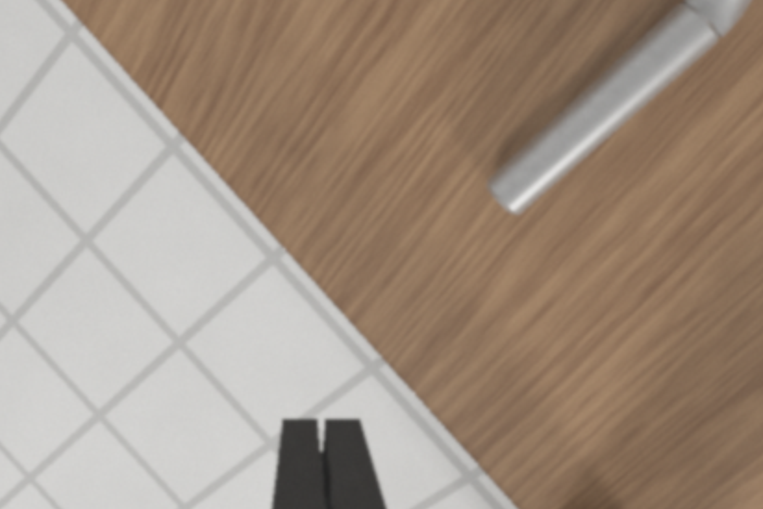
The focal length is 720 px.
Please report the left/right offset of the drill bit from the gripper. In m, please. Answer in JSON. Positive means left.
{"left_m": -0.061}

What distance is the point at (x=378, y=208) from the robot's fingertips in m? Answer in JSON.
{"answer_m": 0.070}

how far the point at (x=13, y=348) from gripper fingers
In m, please. Answer in JSON.
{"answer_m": 0.124}

Which way is the point at (x=275, y=395) from the fingertips, left or right, and how far in m? Answer in JSON. Count left as positive.
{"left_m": 0.006}

Along the approach vector, what's the offset from the TCP to the drill bit in m? Answer in JSON.
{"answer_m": 0.053}

Would the point at (x=275, y=395) remain out ahead of the end effector after it moves 0.1 m forward? Answer in JSON.
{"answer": false}

